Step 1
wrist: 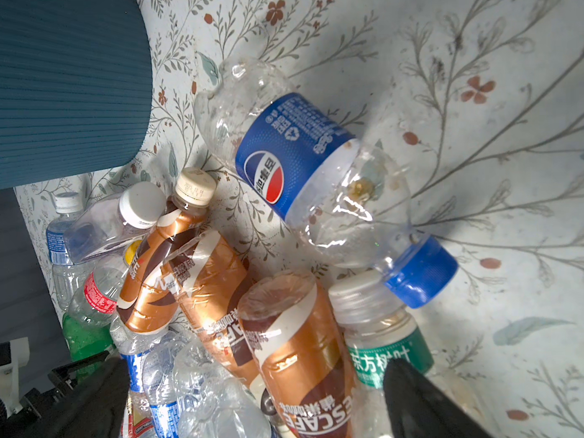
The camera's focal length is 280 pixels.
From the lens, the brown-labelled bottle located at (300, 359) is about 16.2cm away.
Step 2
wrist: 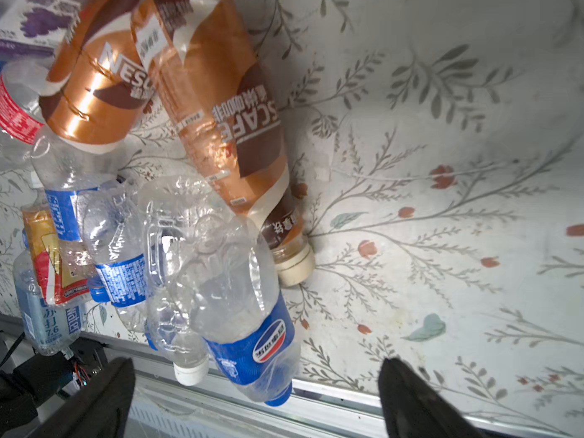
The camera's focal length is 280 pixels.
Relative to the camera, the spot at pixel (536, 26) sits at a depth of 13.1cm.
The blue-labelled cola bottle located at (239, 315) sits 14.1cm from the camera.
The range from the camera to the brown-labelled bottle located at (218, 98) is 13.5cm.
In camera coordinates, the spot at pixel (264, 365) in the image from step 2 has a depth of 17.2cm.
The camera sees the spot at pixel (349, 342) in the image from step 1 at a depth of 16.5cm.
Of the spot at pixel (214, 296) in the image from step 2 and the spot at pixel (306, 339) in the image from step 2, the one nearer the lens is the spot at pixel (214, 296) in the image from step 2.
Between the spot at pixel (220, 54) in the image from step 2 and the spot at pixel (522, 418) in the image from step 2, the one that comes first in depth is the spot at pixel (220, 54) in the image from step 2.
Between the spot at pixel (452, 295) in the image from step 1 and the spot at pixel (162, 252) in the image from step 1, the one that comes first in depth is the spot at pixel (452, 295) in the image from step 1.
